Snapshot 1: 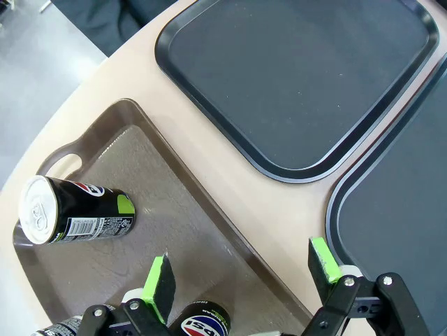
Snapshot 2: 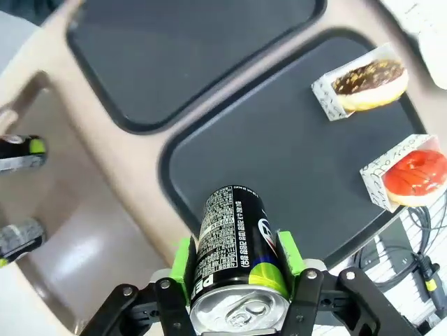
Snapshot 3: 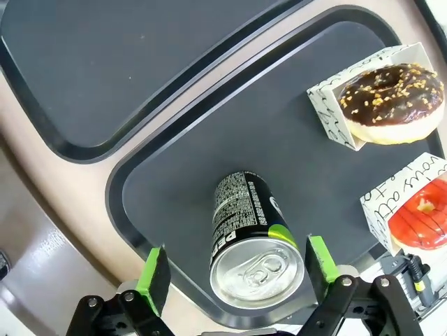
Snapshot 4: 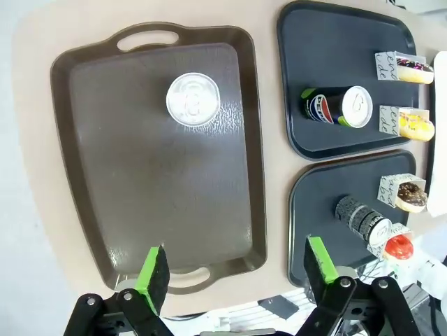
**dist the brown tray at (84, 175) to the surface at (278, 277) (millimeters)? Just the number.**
406

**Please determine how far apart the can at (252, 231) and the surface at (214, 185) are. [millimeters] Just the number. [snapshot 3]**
108

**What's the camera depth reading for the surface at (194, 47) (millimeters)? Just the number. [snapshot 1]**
278

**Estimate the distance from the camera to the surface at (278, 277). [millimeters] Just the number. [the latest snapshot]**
477

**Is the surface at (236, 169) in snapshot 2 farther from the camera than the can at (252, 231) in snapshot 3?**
yes

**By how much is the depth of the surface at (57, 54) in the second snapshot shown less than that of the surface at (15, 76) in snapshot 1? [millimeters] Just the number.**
837

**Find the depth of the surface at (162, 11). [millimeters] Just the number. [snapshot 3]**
189

